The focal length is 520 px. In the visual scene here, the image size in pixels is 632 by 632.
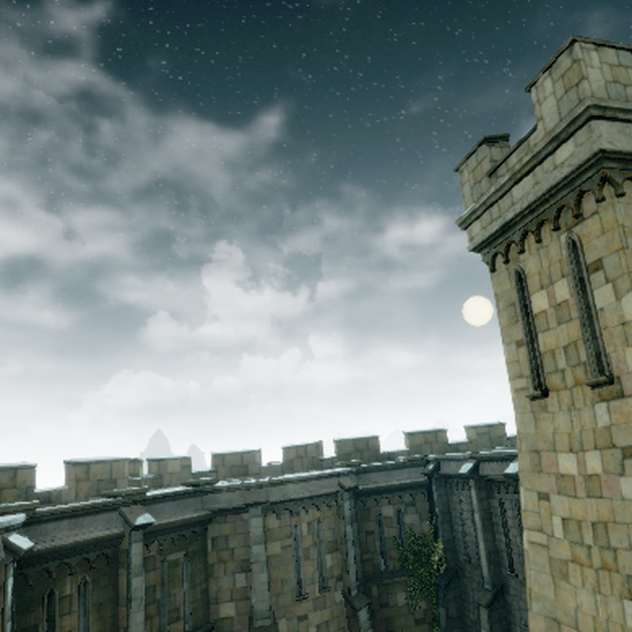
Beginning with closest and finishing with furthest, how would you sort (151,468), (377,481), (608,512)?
(608,512) → (377,481) → (151,468)

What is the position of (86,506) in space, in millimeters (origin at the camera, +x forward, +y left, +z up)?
(14867, 6307, -5318)

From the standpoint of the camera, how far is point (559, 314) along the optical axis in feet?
29.2

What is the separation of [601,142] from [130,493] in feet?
49.8

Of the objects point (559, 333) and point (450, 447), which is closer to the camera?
point (559, 333)

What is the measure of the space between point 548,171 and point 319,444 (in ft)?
67.5

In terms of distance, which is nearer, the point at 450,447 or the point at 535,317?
the point at 535,317

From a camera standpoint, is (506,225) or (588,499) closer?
(588,499)

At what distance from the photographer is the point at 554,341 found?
9.05 meters

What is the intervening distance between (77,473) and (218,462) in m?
9.55

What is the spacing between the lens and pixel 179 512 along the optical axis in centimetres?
1759

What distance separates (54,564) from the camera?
14.0 meters

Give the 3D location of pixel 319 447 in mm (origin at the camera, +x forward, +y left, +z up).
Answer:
(26757, -253, -6848)

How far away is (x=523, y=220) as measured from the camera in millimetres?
9712

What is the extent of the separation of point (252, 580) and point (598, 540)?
13.2 m

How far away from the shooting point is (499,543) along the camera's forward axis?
60.0 feet

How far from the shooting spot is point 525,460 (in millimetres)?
9821

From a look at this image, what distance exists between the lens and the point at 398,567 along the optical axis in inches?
857

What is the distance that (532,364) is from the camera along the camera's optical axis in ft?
31.7

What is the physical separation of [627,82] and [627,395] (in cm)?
510

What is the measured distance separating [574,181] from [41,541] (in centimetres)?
1481

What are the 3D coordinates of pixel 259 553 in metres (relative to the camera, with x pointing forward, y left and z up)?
(18.09, 1.92, -8.29)

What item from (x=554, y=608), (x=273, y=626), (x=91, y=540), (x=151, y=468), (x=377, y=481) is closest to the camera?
(x=554, y=608)
